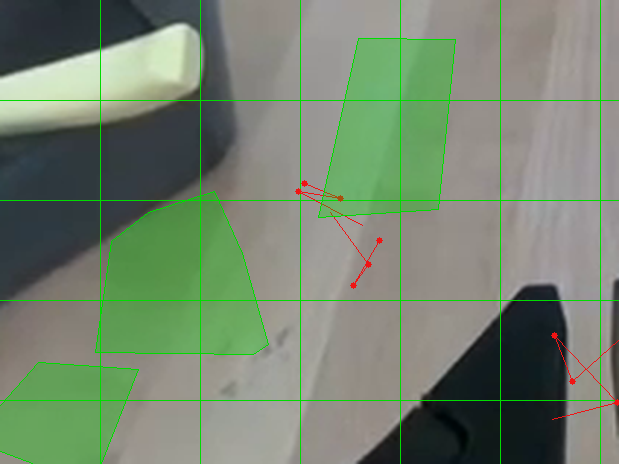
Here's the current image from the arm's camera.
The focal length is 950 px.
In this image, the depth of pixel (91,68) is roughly 25.9cm.
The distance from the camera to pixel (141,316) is 30.4cm.
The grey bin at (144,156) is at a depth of 30.0cm.
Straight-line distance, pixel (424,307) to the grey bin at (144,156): 9.6cm.
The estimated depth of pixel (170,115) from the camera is 29.2cm.
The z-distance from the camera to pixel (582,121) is 31.5cm.
